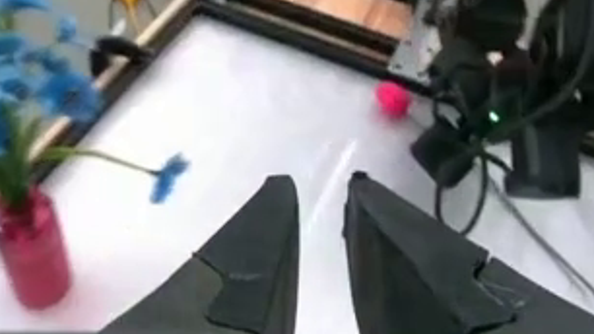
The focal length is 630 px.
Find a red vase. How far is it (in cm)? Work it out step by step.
Location: (26, 232)
Endpoints: (2, 260), (62, 240)
Size in the image = √((62 - 2)² + (260 - 240)²) = 63 px
Real size ≈ 5.0 cm
Depth = focal length × real size / size in the image = 630 × 5.0 / 63 = 50.0 cm
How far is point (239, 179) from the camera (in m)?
0.695
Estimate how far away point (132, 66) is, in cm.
78.9
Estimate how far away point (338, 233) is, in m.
0.655
